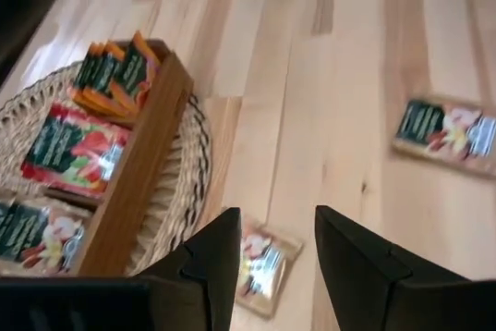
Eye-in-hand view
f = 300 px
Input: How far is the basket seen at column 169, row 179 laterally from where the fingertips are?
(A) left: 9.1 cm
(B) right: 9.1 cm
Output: A
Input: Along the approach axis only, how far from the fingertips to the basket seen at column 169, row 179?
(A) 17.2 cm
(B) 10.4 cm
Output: A
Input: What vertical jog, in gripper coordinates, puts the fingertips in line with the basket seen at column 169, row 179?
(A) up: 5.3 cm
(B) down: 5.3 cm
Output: B
